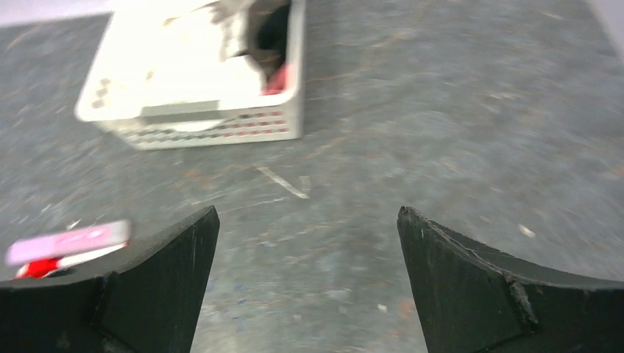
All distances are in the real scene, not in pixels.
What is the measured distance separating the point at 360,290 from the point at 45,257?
310 millimetres

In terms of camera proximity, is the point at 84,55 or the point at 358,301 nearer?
the point at 358,301

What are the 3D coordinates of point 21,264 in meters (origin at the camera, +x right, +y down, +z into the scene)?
(-0.300, 0.090, 0.327)

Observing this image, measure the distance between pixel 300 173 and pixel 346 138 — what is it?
0.204 ft

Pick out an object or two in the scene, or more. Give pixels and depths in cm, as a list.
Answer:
- pink pen (69, 242): 31.5 cm
- basket (221, 126): 31.8 cm
- small white scrap (282, 183): 32.7 cm

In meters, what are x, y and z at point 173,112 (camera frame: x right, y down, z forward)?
(-0.122, -0.058, 0.281)

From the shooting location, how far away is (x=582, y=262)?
0.259 metres

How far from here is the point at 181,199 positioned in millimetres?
335

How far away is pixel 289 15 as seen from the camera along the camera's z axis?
307 millimetres

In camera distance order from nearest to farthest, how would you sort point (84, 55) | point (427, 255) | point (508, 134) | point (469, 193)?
point (427, 255)
point (469, 193)
point (508, 134)
point (84, 55)

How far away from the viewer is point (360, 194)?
0.311 metres

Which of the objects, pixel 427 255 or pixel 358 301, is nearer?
pixel 427 255

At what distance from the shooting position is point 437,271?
0.103 metres

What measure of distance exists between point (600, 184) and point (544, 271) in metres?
0.292

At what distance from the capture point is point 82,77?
0.442m

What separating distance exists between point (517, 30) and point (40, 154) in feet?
1.963

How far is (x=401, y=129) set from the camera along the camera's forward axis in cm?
33.6

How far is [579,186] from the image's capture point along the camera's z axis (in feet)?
0.938
